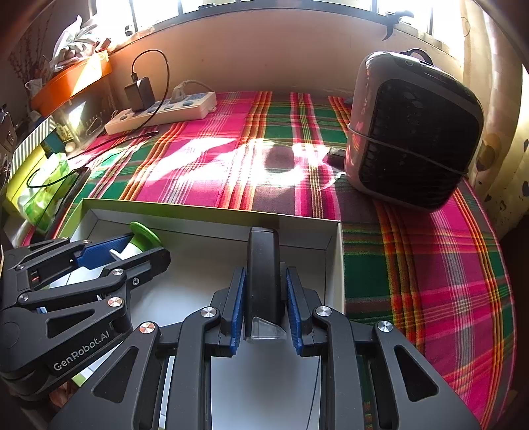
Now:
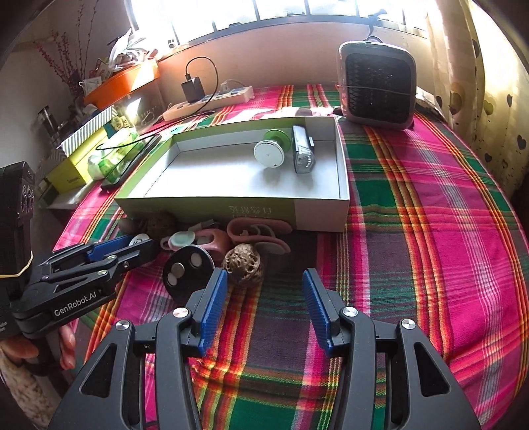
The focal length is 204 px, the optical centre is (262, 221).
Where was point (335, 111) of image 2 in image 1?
[330, 159]
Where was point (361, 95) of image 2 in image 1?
[386, 158]
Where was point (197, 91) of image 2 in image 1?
[143, 97]
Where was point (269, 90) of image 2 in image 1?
[238, 97]
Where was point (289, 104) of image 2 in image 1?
[261, 130]
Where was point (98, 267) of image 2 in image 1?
on the gripper
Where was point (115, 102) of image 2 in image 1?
[53, 111]
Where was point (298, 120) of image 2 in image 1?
[267, 218]
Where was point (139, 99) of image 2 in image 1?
[83, 103]
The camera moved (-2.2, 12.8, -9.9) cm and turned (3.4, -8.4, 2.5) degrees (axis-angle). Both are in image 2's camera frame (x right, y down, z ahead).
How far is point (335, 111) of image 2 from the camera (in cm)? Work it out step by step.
Match in image 1: (330, 159)
Lens distortion: too large to triangulate
Depth ≈ 29.4 cm
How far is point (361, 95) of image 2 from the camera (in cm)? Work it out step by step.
Match in image 1: (386, 158)
Lens distortion: too large to triangulate
Depth ≈ 21.6 cm
